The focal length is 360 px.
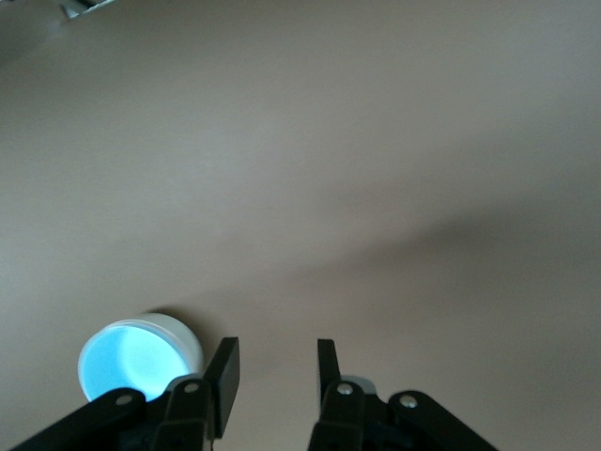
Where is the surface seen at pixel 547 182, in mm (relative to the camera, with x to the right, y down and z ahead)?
(242, -44, 355)

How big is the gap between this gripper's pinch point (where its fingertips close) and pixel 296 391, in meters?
0.288

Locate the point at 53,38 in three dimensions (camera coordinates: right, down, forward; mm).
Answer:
(-260, -196, 375)

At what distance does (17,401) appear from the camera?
1.512 feet

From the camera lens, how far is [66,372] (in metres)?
0.446

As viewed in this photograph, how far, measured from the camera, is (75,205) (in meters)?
0.405

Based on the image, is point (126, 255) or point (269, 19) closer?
point (269, 19)

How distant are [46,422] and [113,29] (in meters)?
0.481

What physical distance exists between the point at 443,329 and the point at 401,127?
219 mm

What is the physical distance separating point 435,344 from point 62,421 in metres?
0.371

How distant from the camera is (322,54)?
353 mm

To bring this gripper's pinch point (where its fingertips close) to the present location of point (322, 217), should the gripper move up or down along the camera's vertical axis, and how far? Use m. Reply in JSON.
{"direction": "up", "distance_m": 0.070}

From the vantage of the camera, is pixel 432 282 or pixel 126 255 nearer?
pixel 432 282

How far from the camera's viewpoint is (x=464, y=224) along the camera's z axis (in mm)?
370

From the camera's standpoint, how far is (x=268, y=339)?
0.412 meters

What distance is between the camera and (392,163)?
0.366m

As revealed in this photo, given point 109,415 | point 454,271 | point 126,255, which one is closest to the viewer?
point 109,415

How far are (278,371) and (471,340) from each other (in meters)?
0.217

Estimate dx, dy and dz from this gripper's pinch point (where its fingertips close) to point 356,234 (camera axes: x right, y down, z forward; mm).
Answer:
(67, -52, 217)

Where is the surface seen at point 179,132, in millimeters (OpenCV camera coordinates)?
(-129, -99, 379)

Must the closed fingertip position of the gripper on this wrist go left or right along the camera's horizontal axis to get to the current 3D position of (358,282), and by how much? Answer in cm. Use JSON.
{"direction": "right", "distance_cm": 7.0}

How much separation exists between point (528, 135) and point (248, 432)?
1.474 ft

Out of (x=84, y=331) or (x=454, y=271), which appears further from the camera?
(x=84, y=331)

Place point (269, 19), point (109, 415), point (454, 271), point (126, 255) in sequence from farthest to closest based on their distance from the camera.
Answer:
point (126, 255) → point (454, 271) → point (269, 19) → point (109, 415)

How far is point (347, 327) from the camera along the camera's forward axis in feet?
1.313

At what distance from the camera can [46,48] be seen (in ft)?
1.236

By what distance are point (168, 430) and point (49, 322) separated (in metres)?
0.444
